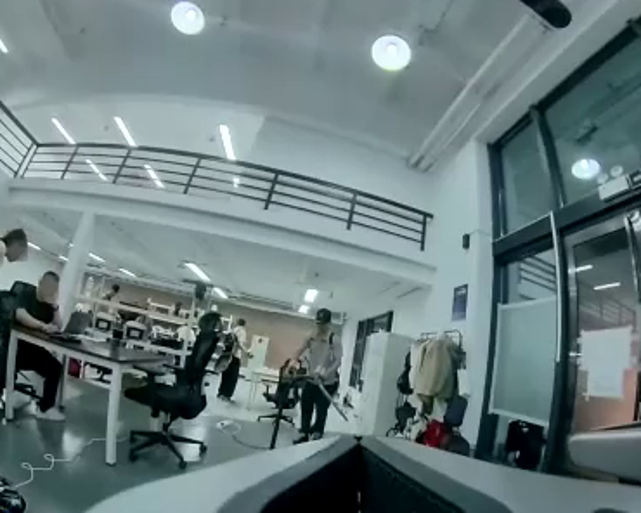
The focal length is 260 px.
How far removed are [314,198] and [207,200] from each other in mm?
1683

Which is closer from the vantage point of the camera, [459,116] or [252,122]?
[459,116]

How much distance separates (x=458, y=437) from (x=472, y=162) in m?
3.864

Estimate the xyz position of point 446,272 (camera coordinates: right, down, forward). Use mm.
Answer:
(1872, 202, 3622)

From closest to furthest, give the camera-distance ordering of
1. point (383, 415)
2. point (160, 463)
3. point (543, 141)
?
1. point (160, 463)
2. point (543, 141)
3. point (383, 415)

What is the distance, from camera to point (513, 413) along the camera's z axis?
1947 mm

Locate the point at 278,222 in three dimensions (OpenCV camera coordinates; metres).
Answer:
(-0.613, -0.494, 3.829)

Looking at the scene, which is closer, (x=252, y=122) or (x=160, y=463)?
(x=160, y=463)

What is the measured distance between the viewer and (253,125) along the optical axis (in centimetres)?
592.1

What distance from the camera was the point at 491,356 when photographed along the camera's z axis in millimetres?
2538

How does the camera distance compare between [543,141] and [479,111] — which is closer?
[543,141]

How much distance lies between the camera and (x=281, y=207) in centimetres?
426.4

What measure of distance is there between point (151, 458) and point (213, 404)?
2606mm

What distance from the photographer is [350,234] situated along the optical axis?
393.5cm

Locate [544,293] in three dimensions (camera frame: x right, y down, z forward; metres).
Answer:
(2.352, 0.298, 2.143)

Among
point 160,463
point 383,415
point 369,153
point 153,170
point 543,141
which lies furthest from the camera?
point 369,153

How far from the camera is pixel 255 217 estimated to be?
3809mm

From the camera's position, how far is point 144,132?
21.329 ft

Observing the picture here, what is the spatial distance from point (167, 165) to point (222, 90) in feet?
5.805

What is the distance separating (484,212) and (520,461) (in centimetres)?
314.3

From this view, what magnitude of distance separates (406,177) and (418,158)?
44.9 centimetres

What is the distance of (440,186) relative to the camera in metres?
4.520

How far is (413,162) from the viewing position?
491.9 cm
